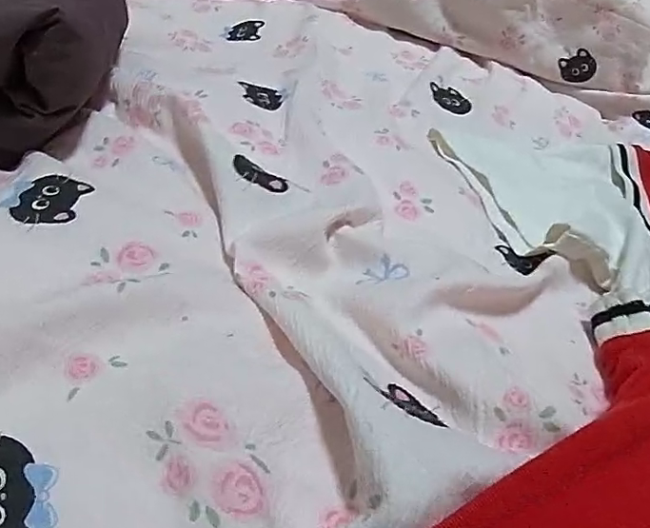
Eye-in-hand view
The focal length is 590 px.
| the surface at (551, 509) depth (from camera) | 13 cm |
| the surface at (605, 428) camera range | 16 cm |
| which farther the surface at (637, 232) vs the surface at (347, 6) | the surface at (347, 6) |
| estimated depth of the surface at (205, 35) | 40 cm |
